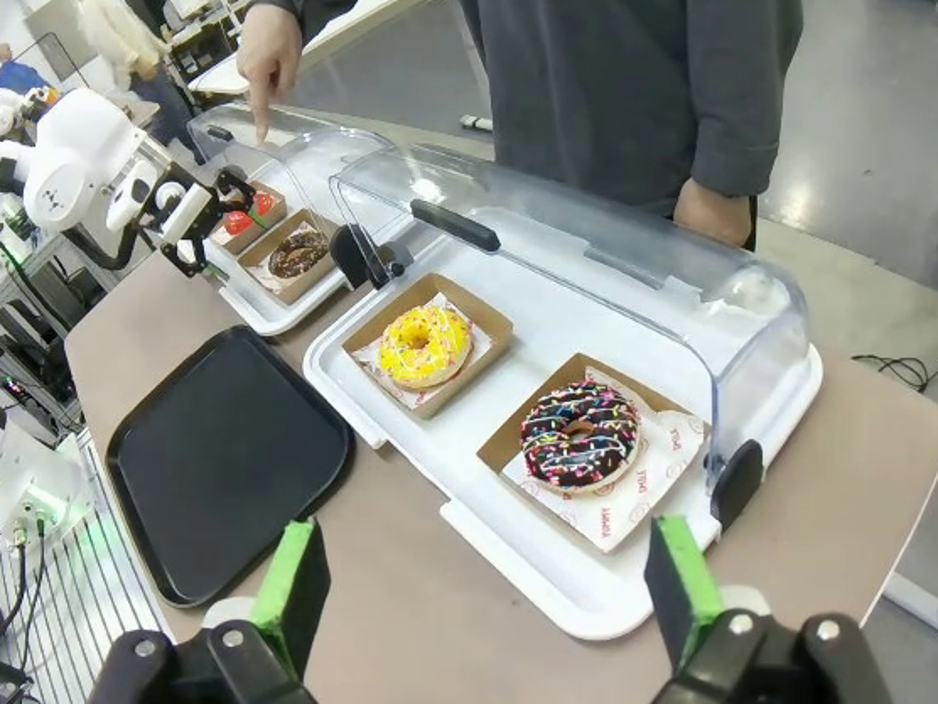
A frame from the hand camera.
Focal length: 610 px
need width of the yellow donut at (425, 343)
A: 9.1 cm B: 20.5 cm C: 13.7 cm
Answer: A
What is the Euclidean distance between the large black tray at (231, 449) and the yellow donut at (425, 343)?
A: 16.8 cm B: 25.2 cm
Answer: B
